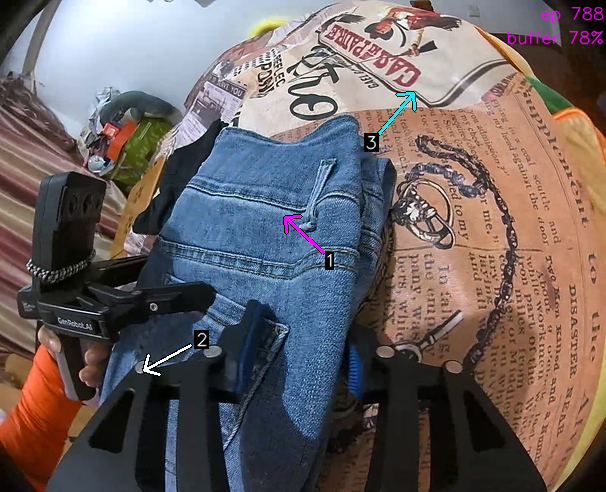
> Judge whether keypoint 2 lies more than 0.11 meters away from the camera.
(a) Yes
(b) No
b
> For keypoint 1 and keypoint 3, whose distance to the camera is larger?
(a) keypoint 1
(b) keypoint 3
b
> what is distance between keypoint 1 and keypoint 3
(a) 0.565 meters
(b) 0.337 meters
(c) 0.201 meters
c
